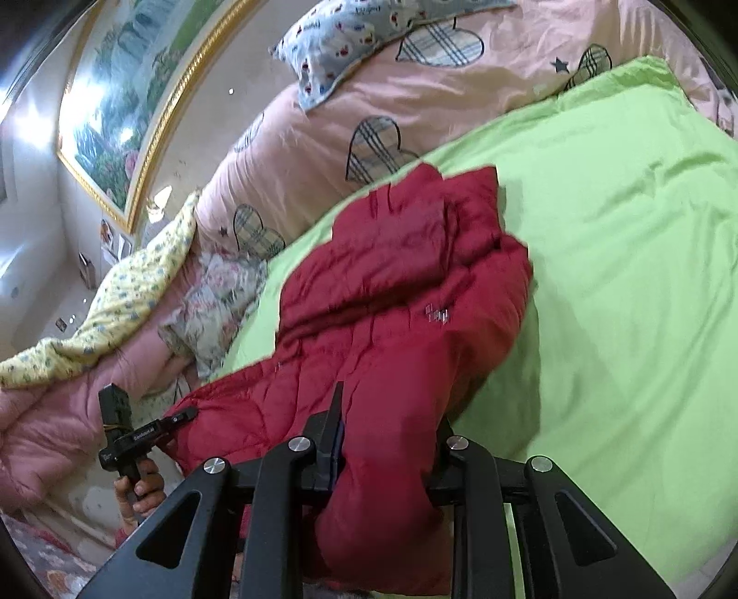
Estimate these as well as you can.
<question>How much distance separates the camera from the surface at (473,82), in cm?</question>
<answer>About 41.0 centimeters</answer>
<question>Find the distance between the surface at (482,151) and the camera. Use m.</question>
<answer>About 0.471 meters</answer>
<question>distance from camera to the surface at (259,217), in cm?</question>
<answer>About 76.3 centimeters</answer>
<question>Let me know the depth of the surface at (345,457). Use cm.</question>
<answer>About 7.6 centimeters</answer>
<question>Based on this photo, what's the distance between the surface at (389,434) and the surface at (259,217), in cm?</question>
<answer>About 82.8 centimeters</answer>
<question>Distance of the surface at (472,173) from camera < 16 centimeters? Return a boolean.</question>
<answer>False</answer>
